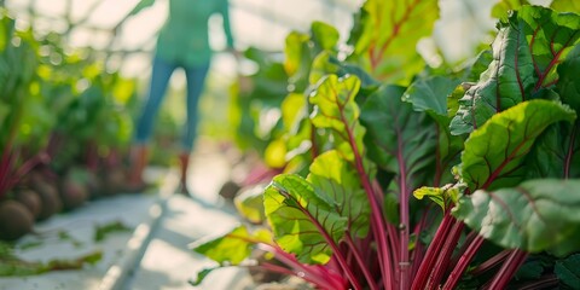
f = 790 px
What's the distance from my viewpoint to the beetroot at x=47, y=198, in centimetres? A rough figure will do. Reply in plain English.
The depth of the beetroot at x=47, y=198 is 186cm.
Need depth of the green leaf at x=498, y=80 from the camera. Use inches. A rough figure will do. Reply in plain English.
The camera is separated from the green leaf at x=498, y=80 by 41in.
